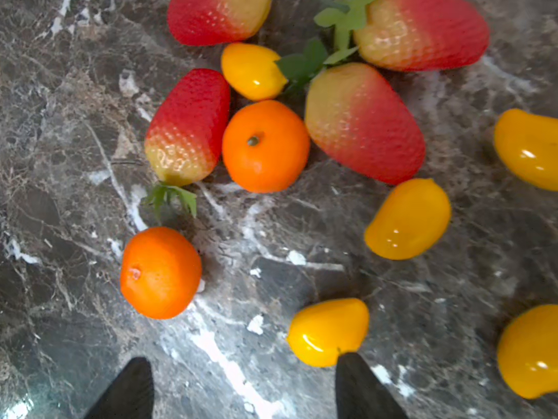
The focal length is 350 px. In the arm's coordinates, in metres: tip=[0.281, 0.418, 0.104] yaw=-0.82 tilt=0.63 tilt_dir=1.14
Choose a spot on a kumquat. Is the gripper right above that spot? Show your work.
Kumquat: pixel (328, 331)
Going straight down, the gripper lands at: (287, 298)
Error right in the picture ≈ 0.021 m
Error up in the picture ≈ -0.008 m
Picture right, in the arm's axes = (cos(yaw), sin(yaw)) = (cos(-0.82), sin(-0.82)) = (0.682, -0.731)
Picture up, in the arm's axes = (-sin(yaw), cos(yaw)) = (0.731, 0.682)
Move = error right × picture right + error up × picture up = 0.021 × (0.682, -0.731) + (-0.008) × (0.731, 0.682) = (0.008, -0.021) m
New position = tip + move = (0.281, 0.418) + (0.008, -0.021) = (0.289, 0.397) m
Distance to move = √(0.008² + (-0.021)²) = 0.022 m
Lined up (within 0.02 m)? 0.022 ≥ 0.02, so no
